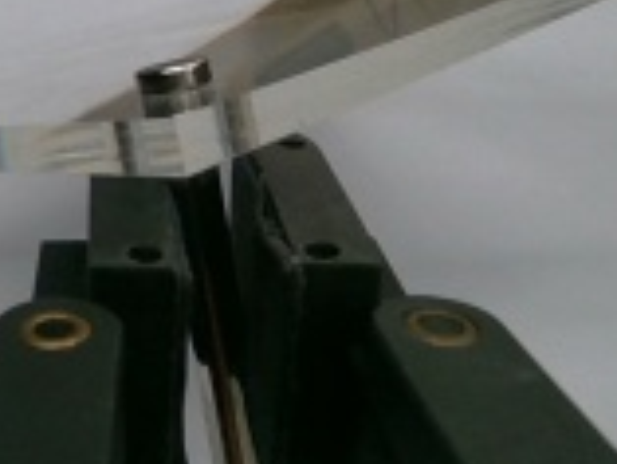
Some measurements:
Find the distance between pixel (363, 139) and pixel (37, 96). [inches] Just about 5.8 in.
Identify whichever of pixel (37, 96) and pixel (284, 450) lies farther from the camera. Farther: pixel (37, 96)
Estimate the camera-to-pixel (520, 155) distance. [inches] Depth: 16.6 in.
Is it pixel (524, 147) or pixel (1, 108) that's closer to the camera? Pixel (1, 108) is nearer the lens.
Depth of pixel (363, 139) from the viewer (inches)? 15.6 in from the camera.
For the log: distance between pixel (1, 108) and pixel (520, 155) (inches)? Somewhere around 9.3 in.
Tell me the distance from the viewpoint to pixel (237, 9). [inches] Looks like 18.4 in.
